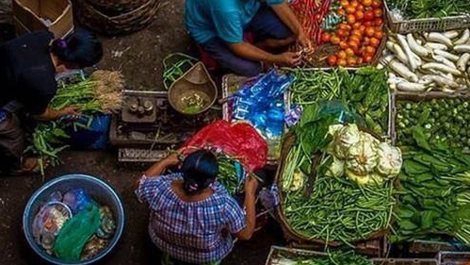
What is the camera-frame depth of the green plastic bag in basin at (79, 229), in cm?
589.5
